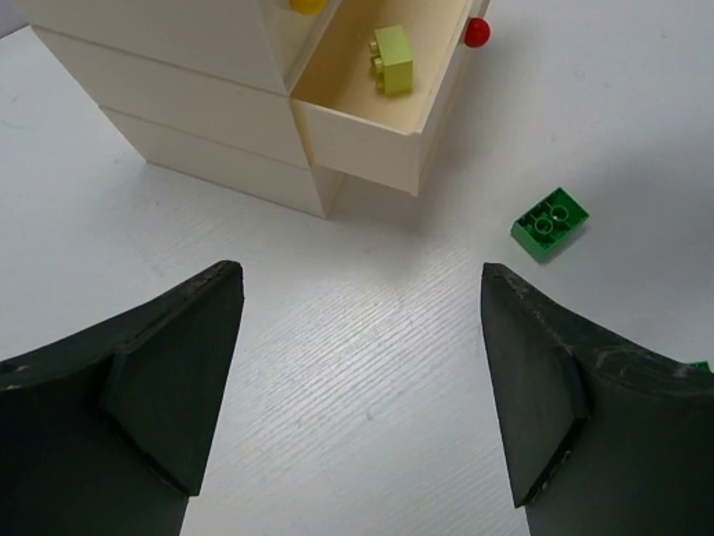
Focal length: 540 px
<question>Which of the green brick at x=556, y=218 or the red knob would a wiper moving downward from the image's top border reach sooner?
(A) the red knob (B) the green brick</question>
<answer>(A) the red knob</answer>
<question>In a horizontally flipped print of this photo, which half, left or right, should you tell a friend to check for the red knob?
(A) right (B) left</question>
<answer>(B) left</answer>
